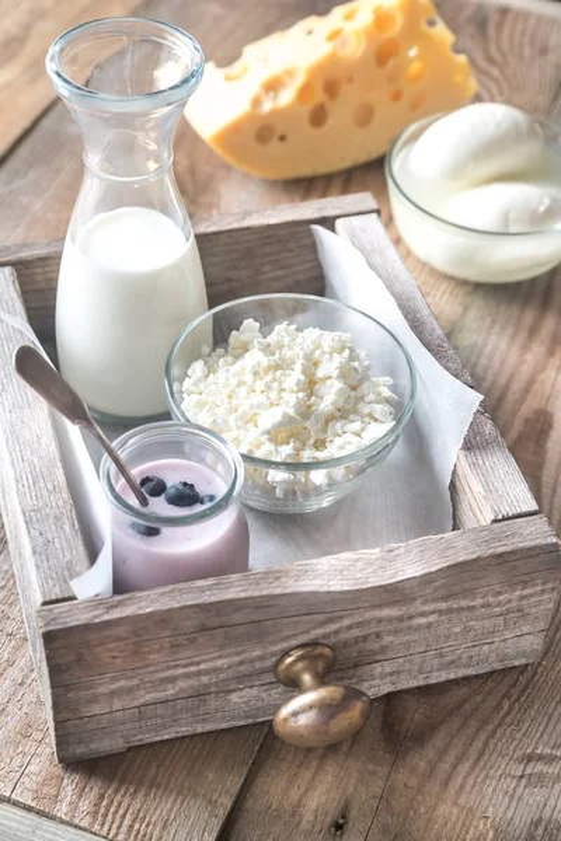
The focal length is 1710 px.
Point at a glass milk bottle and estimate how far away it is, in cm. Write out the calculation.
Location: (125, 212)
Opposite edges: (122, 419), (128, 18)
Span in pixels = √((128 − 122)² + (419 − 18)²) = 401 px
True span ≈ 18.7 cm
Depth = focal length × true span / span in pixels = 1710 × 18.7 / 401 = 79.7 cm
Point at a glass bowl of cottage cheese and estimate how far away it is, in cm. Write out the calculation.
Location: (295, 393)
Opposite edges: (174, 345), (399, 438)
Span in pixels = √((399 − 174)² + (438 − 345)²) = 243 px
True span ≈ 11.0 cm
Depth = focal length × true span / span in pixels = 1710 × 11.0 / 243 = 77.4 cm
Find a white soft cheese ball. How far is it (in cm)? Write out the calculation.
Location: (478, 146)
Opposite edges: (408, 160), (542, 133)
Span in pixels = √((542 − 408)² + (160 − 133)²) = 137 px
True span ≈ 7.6 cm
Depth = focal length × true span / span in pixels = 1710 × 7.6 / 137 = 94.9 cm
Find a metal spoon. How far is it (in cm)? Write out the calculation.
Location: (68, 405)
Opposite edges: (18, 348), (147, 503)
Span in pixels = √((147 − 18)² + (503 − 348)²) = 202 px
True span ≈ 8.3 cm
Depth = focal length × true span / span in pixels = 1710 × 8.3 / 202 = 70.3 cm
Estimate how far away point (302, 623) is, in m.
0.696
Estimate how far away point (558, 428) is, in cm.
88.9
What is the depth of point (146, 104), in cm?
73.8
